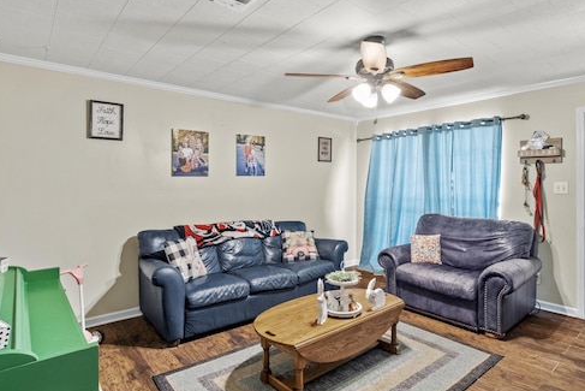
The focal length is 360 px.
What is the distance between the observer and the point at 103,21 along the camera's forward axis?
97.3 inches

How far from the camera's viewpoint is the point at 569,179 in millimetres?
3471

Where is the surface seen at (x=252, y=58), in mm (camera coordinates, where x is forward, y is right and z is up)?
(3103, -325, 1157)

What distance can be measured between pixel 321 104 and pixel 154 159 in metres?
2.15

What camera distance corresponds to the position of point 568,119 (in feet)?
11.4

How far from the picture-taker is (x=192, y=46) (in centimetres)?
287

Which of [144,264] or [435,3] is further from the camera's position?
[144,264]

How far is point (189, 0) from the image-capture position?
2.16m

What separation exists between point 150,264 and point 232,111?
6.59 feet

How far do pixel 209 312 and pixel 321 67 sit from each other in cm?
239

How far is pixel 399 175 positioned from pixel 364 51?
2859mm

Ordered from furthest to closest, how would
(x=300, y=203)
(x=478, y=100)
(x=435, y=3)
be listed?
(x=300, y=203)
(x=478, y=100)
(x=435, y=3)

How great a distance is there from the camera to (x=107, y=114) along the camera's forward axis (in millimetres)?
3652

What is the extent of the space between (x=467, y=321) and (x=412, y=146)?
2445 mm

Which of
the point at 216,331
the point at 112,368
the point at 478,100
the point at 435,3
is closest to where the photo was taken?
the point at 435,3

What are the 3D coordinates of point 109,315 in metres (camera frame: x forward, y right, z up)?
(3.70, -1.77, -1.17)

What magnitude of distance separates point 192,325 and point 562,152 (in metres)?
3.94

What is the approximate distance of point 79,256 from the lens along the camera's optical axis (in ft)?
11.7

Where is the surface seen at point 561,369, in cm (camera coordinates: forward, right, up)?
(250, 195, -126)

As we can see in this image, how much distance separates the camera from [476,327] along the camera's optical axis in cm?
315

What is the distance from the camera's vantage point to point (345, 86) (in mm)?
3832

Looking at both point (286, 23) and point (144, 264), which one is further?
point (144, 264)

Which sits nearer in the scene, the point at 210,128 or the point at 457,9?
the point at 457,9
